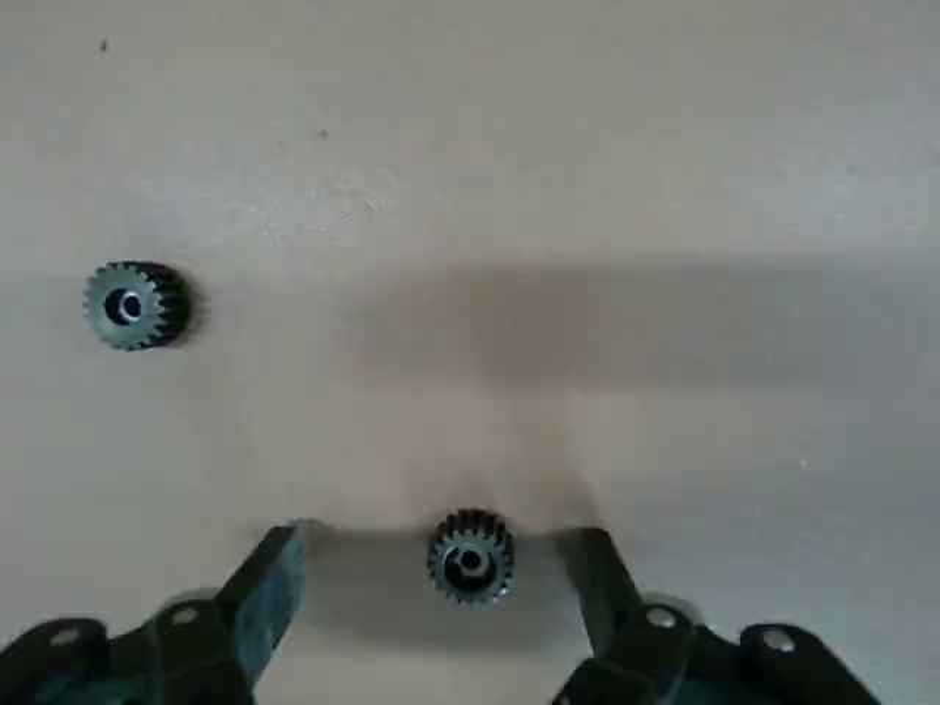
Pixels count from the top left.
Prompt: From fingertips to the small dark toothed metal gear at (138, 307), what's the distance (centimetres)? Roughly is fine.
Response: 10

